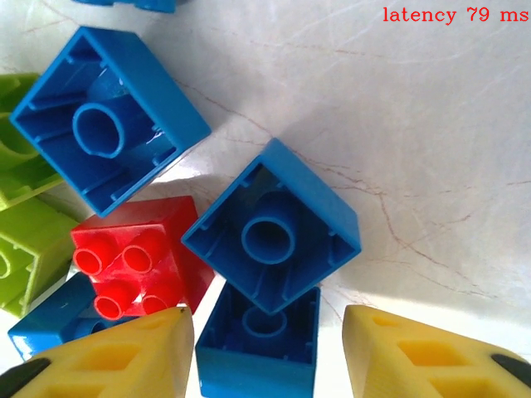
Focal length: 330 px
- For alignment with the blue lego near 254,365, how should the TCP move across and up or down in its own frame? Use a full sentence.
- For the TCP to aim directly at the blue lego near 254,365, the required in-plane correction is 0.3cm to the left and 0.4cm down.
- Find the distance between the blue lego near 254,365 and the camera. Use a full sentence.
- The z-distance from the camera to the blue lego near 254,365 is 8.5cm.
